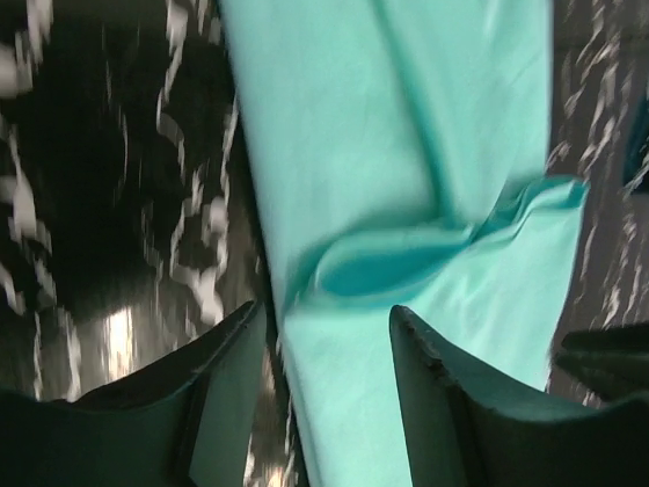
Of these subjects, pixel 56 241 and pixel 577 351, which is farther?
pixel 577 351

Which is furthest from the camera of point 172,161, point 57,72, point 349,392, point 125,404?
point 349,392

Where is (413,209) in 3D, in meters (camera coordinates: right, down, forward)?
(0.045, -0.017, 0.231)

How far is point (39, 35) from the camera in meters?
0.136

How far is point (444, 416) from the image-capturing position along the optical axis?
80 millimetres

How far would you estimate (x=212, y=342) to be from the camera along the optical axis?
10.6cm

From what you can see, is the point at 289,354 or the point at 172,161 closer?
the point at 172,161

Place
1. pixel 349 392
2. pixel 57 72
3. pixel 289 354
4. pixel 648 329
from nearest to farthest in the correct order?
pixel 57 72, pixel 289 354, pixel 349 392, pixel 648 329

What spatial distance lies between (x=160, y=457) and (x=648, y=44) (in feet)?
1.601

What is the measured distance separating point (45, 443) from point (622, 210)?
49.9cm

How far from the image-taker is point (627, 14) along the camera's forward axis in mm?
352

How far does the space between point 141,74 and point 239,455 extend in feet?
0.409

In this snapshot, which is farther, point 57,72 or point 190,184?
point 190,184

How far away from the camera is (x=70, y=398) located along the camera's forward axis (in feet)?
0.525

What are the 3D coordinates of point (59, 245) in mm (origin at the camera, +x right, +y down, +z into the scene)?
(-87, 1, 149)

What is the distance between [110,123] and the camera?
152 millimetres

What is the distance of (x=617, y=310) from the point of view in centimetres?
47.4

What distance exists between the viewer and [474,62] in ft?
0.753

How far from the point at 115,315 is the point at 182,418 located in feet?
0.353

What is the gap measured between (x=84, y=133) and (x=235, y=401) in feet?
0.331

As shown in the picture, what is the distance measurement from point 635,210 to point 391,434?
0.367 metres

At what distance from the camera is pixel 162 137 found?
0.533 feet

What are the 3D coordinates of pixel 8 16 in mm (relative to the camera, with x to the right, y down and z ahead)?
(-90, -64, 131)
